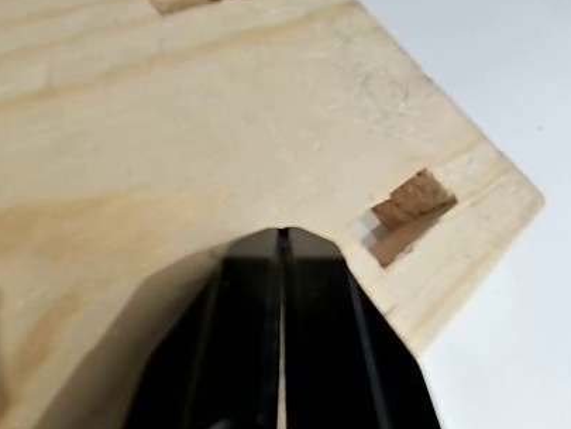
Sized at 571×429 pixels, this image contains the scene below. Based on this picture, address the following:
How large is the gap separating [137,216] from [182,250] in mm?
13

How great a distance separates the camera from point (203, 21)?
0.125 meters

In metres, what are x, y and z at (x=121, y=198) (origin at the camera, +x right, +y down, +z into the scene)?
(-0.037, -0.004, 0.095)

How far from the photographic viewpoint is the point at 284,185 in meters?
0.112

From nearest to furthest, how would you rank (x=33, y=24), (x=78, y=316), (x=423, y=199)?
(x=78, y=316)
(x=33, y=24)
(x=423, y=199)

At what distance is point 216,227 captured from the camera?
100mm

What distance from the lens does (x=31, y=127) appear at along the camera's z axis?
0.094 meters

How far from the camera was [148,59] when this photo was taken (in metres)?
0.113

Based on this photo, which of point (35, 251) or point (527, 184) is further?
point (527, 184)

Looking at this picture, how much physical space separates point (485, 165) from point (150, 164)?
103 mm

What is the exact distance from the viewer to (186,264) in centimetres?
9.4

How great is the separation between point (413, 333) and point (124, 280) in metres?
0.070

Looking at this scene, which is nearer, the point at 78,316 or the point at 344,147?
the point at 78,316

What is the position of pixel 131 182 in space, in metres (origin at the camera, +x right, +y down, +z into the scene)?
(-0.035, -0.007, 0.097)

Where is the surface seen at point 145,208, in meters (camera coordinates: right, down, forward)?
(-0.032, -0.001, 0.096)

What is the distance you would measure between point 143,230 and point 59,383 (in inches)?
1.32

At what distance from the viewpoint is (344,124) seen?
12.7 cm

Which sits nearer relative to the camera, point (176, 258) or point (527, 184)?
point (176, 258)

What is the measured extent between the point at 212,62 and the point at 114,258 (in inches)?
2.44

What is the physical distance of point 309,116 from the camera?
0.124 metres

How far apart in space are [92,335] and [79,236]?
0.021m

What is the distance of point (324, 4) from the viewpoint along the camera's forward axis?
146 millimetres

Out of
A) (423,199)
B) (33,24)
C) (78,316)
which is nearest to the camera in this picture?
(78,316)
